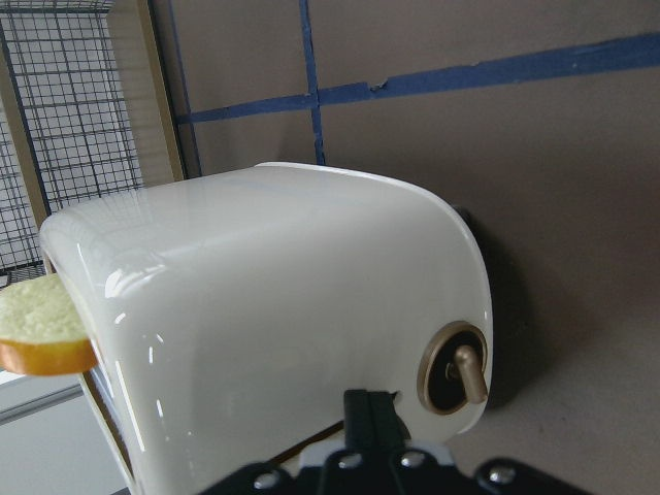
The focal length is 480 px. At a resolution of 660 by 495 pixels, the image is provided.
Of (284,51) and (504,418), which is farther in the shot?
(284,51)

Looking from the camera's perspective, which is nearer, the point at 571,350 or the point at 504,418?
the point at 571,350

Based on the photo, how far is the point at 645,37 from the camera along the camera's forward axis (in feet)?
0.481

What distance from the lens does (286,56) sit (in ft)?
1.040

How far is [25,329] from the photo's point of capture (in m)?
0.197

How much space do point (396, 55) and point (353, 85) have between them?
0.127 ft

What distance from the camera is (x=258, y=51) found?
346 mm

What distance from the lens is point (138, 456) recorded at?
0.148 metres

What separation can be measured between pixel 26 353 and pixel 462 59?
0.708 feet

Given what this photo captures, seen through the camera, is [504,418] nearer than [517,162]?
No

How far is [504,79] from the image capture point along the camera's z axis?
7.50 inches

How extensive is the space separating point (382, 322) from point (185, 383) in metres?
0.073

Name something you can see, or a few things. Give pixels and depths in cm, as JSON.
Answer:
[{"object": "round dial", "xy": [453, 370], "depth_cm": 19.5}]

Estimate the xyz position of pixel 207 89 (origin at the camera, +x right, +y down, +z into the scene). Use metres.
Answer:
(-0.119, -0.143, 0.440)

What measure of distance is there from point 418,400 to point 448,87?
0.137 m

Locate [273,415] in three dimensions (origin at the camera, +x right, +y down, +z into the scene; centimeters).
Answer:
(-2.1, 5.7, 15.8)

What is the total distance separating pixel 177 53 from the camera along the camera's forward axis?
1.570 ft

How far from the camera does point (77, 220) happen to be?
22.1 cm
